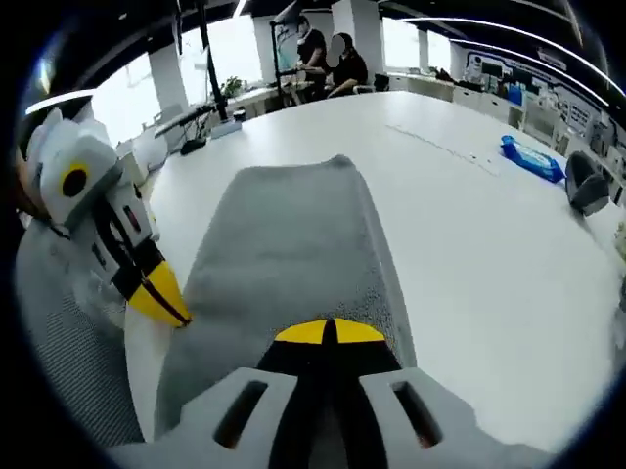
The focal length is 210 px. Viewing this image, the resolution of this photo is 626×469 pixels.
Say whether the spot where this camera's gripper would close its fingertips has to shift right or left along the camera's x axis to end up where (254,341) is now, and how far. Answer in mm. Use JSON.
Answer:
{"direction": "left", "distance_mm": 54}

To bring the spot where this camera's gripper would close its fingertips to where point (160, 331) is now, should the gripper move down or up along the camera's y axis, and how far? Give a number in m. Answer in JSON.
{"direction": "down", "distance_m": 0.047}

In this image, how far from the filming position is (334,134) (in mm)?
402

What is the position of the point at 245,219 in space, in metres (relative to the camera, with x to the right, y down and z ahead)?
(-0.077, -0.008, 0.193)

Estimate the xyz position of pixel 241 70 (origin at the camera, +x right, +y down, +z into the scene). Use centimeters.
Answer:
(-174.0, -328.5, 315.4)

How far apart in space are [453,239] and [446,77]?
367.1cm

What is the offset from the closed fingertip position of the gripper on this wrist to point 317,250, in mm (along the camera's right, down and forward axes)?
(-17, -38, 32)

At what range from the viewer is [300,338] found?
8.2cm

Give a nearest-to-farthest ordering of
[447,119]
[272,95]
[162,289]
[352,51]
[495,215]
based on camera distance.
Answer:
[162,289] → [495,215] → [447,119] → [352,51] → [272,95]

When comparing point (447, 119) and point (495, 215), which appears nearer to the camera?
point (495, 215)

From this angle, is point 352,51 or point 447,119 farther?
point 352,51

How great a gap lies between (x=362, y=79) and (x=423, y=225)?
2.217 metres

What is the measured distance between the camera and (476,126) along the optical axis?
416 millimetres

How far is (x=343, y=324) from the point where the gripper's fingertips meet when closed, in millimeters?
33

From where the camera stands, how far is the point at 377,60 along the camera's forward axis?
3.235 m

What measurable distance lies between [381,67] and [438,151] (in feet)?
15.309

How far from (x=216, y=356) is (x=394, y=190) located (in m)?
0.242

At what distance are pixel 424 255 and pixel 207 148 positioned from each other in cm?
62.9

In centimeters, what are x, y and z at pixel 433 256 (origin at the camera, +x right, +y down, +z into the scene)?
(9.6, 2.5, 16.3)

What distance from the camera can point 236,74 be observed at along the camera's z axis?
3153mm

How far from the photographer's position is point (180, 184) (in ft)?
1.212

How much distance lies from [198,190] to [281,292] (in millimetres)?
300

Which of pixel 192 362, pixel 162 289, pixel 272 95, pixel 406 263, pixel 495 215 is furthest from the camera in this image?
pixel 272 95

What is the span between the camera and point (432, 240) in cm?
17.5

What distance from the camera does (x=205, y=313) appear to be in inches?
4.78

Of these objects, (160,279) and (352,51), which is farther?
(352,51)

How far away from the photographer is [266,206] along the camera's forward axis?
0.676 feet
